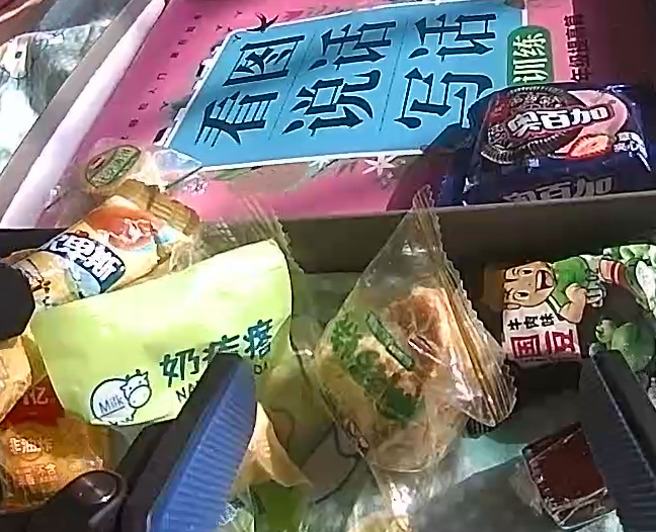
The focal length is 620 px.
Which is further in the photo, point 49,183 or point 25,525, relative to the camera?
point 49,183

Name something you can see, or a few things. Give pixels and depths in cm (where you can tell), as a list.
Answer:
- dark blue cookie pack (562, 137): 17.9 cm
- green pack (167, 354): 16.5 cm
- cartoon pack (552, 303): 15.9 cm
- small dark red candy (567, 475): 13.7 cm
- clear-wrapped pastry (405, 369)

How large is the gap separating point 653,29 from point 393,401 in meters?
0.20

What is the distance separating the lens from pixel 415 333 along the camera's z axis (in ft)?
0.48

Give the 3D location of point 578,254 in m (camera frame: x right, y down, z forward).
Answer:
(0.072, -0.003, 0.169)

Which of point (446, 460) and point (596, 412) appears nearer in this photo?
point (596, 412)

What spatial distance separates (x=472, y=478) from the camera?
165 millimetres

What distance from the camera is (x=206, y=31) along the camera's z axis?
0.35m

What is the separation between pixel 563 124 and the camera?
183 mm

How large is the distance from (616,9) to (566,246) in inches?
5.95

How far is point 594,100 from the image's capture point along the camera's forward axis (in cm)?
18.7

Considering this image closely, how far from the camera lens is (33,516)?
77mm

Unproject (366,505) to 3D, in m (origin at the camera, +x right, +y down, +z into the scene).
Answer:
(0.009, 0.069, 0.170)

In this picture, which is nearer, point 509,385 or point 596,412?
point 596,412

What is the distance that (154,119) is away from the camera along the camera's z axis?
307 mm

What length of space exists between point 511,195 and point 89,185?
0.17 meters

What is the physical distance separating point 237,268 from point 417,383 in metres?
0.06

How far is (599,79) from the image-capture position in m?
0.22
